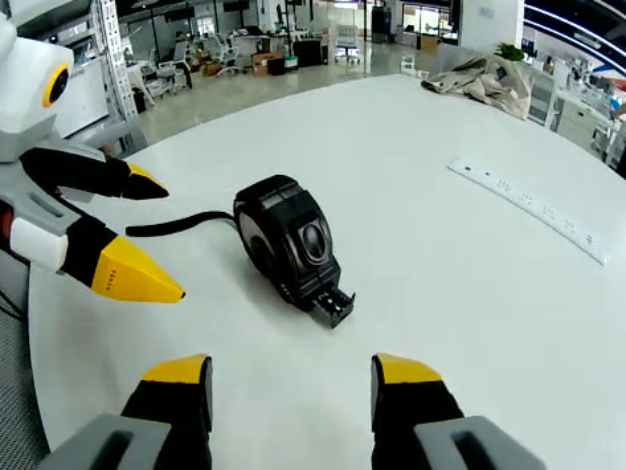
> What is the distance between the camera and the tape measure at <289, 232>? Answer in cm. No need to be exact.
Estimated at 18 centimetres.
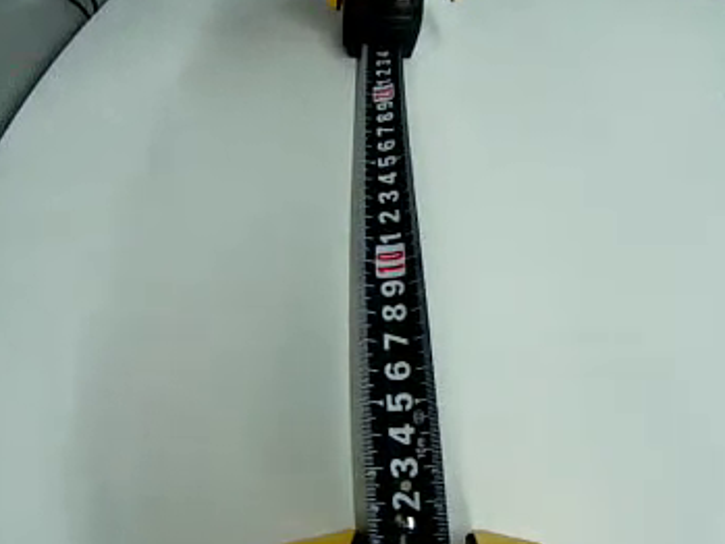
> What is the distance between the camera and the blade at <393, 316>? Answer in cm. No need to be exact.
Estimated at 14 centimetres.
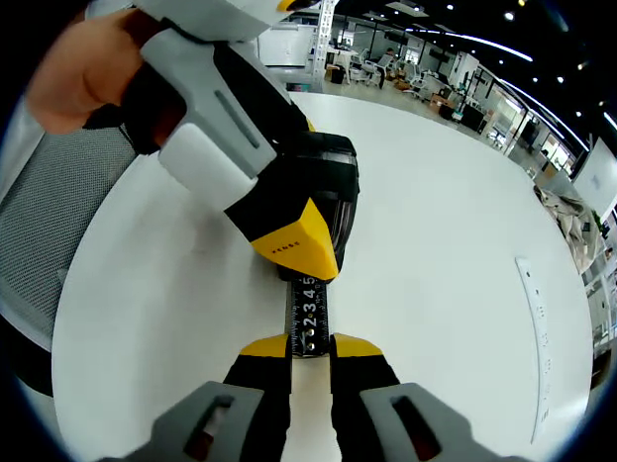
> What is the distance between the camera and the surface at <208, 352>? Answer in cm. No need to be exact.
Estimated at 11 centimetres.
